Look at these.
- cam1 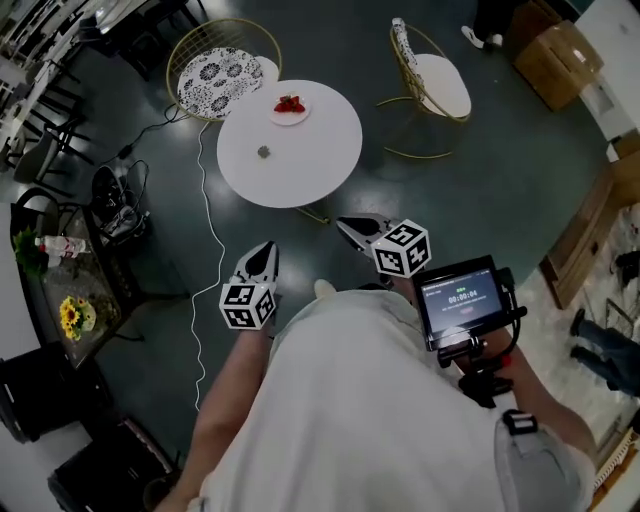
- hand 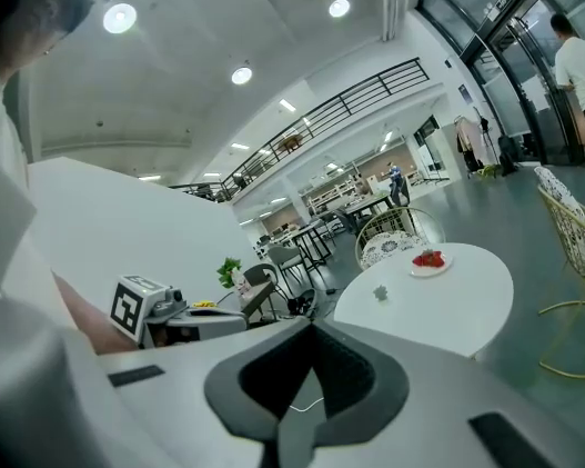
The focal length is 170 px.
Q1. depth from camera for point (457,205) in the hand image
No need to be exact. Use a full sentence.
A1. The distance between the lens and point (457,205) in the hand image is 7 ft.

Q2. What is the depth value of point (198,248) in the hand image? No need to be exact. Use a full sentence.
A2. In camera coordinates, point (198,248) in the hand image has a depth of 9 ft.

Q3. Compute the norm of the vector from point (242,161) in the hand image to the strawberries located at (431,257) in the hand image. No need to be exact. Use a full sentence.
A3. In the real scene, point (242,161) in the hand image and the strawberries located at (431,257) in the hand image are separated by 21 ft, point to point.

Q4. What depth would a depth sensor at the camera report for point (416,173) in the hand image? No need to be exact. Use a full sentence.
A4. From the look of it, point (416,173) in the hand image is 15 ft from the camera.

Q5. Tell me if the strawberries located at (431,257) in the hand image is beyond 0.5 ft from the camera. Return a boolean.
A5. True

